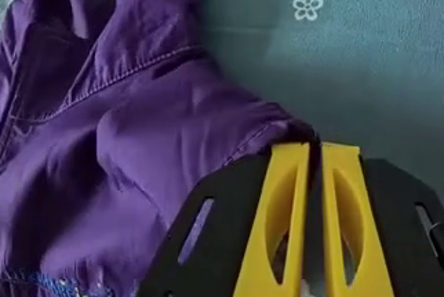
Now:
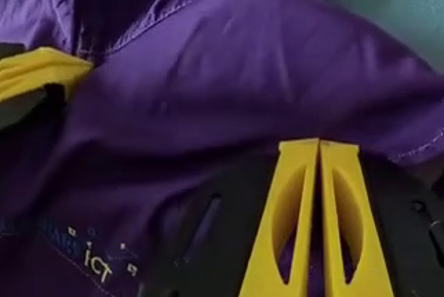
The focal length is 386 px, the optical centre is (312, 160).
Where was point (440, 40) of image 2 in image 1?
[305, 79]
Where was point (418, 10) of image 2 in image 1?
[287, 55]
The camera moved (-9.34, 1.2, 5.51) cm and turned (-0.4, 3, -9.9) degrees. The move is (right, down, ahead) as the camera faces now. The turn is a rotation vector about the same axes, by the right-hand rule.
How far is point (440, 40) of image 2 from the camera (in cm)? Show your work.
In image 1: (305, 79)
Lens distortion: too large to triangulate
Depth ≈ 23.9 cm
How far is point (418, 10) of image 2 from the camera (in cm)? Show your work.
In image 1: (287, 55)
Lens distortion: too large to triangulate
Depth ≈ 24.6 cm
